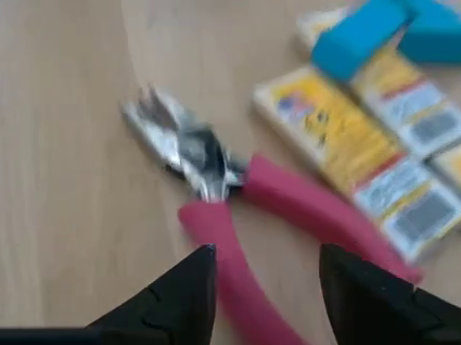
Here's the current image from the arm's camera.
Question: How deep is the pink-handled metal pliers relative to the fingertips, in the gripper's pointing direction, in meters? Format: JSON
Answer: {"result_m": 0.049}

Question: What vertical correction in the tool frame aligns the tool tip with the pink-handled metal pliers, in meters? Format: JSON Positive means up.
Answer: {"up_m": 0.027}

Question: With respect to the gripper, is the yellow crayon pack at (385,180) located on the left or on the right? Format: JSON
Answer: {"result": "right"}

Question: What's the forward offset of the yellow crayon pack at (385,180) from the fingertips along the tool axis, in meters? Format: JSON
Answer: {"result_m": 0.035}

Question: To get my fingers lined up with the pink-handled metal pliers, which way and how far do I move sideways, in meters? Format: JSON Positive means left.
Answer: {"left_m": 0.033}

